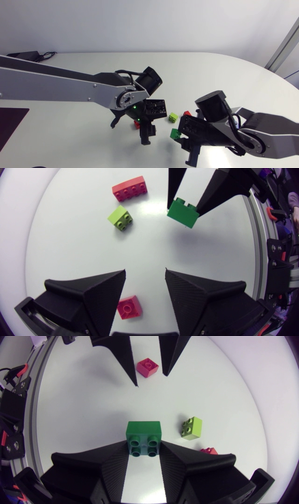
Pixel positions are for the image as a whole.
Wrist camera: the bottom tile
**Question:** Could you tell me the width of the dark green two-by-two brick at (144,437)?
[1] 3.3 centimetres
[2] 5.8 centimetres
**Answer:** 1

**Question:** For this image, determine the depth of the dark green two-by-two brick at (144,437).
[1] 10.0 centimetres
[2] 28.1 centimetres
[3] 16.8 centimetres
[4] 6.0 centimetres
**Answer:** 1

